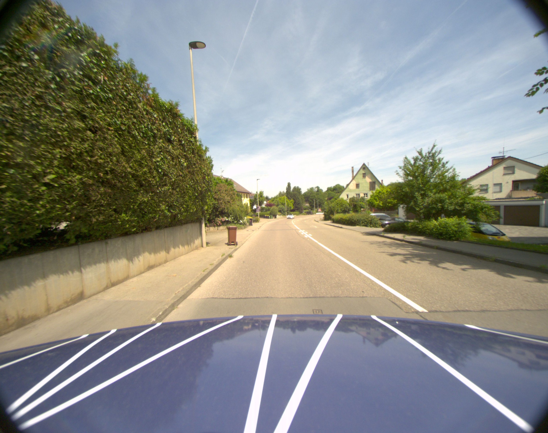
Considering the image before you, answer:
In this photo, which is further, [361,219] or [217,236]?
[361,219]

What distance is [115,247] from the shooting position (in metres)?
3.93

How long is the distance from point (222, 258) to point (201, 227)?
6.50ft

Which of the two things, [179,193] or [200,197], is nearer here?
[179,193]

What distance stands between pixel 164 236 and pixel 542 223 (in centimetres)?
3014

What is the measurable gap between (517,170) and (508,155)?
268 centimetres

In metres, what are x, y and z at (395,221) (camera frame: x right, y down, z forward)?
(8.06, 0.19, 12.85)

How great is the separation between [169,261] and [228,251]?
263cm

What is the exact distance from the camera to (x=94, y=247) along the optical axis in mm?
3526

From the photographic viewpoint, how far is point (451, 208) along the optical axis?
1046 cm

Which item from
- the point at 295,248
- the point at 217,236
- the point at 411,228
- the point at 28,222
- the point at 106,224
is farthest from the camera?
the point at 217,236

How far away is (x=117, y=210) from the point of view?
364 cm

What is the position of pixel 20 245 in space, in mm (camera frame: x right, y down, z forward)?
(-3161, 339, 2387)

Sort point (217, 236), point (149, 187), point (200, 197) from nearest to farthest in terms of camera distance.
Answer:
point (149, 187), point (200, 197), point (217, 236)

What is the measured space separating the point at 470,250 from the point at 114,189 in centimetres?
975

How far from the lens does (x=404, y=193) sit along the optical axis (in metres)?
11.0

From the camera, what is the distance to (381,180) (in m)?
42.4

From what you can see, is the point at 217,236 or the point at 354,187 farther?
the point at 354,187

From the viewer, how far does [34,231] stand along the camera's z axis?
8.01ft

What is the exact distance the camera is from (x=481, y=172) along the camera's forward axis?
32.9 metres

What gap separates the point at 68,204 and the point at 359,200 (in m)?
38.5

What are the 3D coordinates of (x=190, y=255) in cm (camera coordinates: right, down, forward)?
(-323, 140, 737)

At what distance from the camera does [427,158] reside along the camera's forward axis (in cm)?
985
